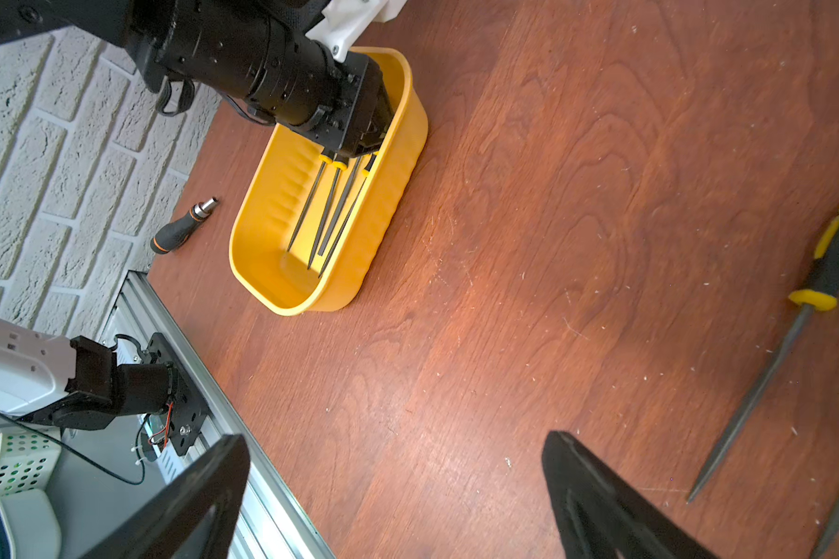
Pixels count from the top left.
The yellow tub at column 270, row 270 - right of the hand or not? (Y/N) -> N
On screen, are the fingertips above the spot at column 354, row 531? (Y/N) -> Y.
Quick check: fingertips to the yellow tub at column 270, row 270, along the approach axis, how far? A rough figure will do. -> 0.26 meters more.
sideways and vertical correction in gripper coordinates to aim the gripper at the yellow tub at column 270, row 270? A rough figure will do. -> Shift 0.15 meters left and 0.07 meters down.
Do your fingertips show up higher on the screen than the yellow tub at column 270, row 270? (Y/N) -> N.
